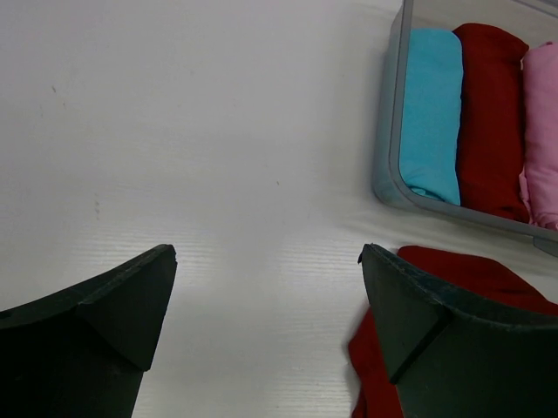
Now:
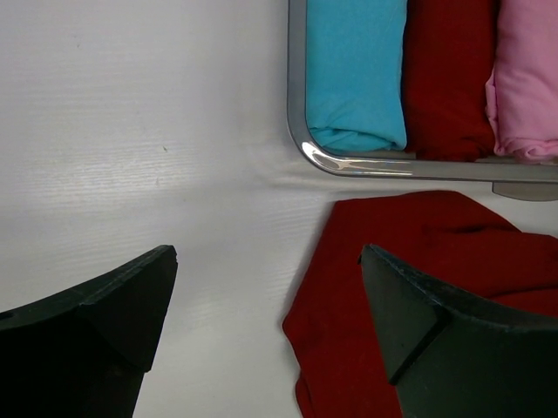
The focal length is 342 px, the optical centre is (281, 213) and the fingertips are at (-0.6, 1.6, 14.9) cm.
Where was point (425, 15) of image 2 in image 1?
[474, 123]
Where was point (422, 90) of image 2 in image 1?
[472, 170]
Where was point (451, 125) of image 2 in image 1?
[494, 197]
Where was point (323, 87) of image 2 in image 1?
[403, 155]
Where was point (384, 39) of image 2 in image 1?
[446, 133]
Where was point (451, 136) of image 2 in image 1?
[495, 204]
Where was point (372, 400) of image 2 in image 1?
out of view
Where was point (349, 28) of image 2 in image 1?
[422, 121]
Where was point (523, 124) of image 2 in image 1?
[552, 204]
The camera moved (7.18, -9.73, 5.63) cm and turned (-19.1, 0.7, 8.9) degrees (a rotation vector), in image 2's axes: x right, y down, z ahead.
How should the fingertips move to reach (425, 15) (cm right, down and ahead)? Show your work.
In image 1: (474, 123)
Lens distortion: small
Without the rotation = (474, 123) rotated by (19.1, -0.7, -8.9) degrees = (474, -51)
Shift in y = -51 - 15 = -66 px
Pixels from centre = -51 - 213 = -264 px
Depth = (focal length * move down - pixels from centre * move ahead) / shift = (342 * (-9.73) - (-264) * 5.63) / (-66) = (-3327.66 - (-1486.32)) / (-66) = -1841.34 / (-66) = 27.9 cm
Right of the camera ≈ 11.9 cm
Down from the camera ≈ -16.4 cm
Offset = (right, down, depth) - fingertips = (11.9, -16.4, 27.9) - (-0.6, 1.6, 14.9) = (12.5, -18.0, 13.0) cm
Would the fingertips close on that exact spot? no
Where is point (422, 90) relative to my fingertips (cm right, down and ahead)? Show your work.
In image 1: (472, 170)
Lens distortion: small
Without the rotation = (472, 170) rotated by (19.1, -0.7, -8.9) degrees = (470, 11)
Shift in y = 11 - 90 = -79 px
Pixels from centre = 11 - 213 = -202 px
Depth = (focal length * move down - pixels from centre * move ahead) / shift = (342 * (-9.73) - (-202) * 5.63) / (-79) = (-3327.66 - (-1137.26)) / (-79) = -2190.4 / (-79) = 27.7 cm
Right of the camera ≈ 11.5 cm
Down from the camera ≈ -10.1 cm
Offset = (right, down, depth) - fingertips = (11.5, -10.1, 27.7) - (-0.6, 1.6, 14.9) = (12.1, -11.7, 12.8) cm
Would the fingertips close on that exact spot? no
